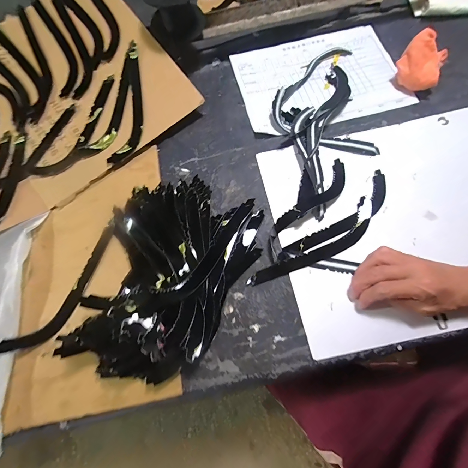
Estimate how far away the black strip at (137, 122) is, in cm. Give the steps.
Edge pixels: (135, 43), (108, 163)
Real size ≈ 20.6 cm
Apparent size = √((135 - 108)² + (163 - 43)²) = 123 px
Focal length ≈ 260 px
Depth = focal length · real size / apparent size = 260 · 20.6 / 123 = 43.5 cm
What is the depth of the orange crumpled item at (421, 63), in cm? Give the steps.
Edge pixels: (436, 32), (399, 86)
Real size ≈ 10.3 cm
Apparent size = √((436 - 399)² + (86 - 32)²) = 65 px
Depth = focal length · real size / apparent size = 260 · 10.3 / 65 = 41.2 cm
